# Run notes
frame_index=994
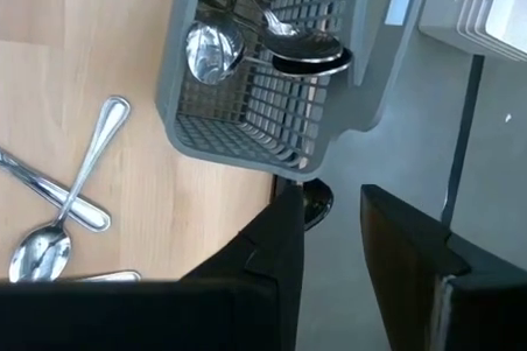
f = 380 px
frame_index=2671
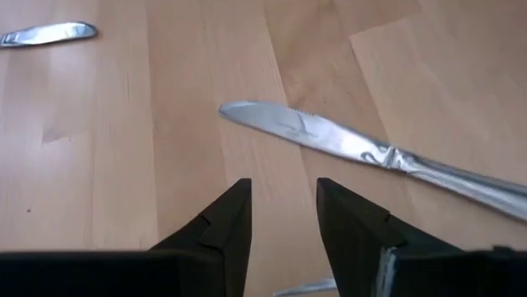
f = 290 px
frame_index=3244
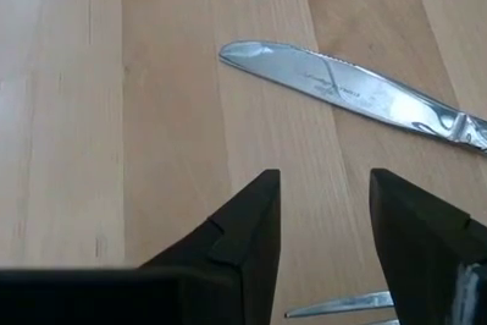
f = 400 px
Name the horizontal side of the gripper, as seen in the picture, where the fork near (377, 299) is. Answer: right
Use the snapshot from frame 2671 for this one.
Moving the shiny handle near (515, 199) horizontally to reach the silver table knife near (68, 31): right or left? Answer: left
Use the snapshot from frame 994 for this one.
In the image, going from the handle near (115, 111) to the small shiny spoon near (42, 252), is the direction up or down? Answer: down
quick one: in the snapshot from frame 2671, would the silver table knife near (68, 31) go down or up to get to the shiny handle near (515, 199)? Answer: down
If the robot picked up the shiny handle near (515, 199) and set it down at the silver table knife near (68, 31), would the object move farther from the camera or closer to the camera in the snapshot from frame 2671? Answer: farther
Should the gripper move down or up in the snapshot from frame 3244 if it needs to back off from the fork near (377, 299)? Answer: up
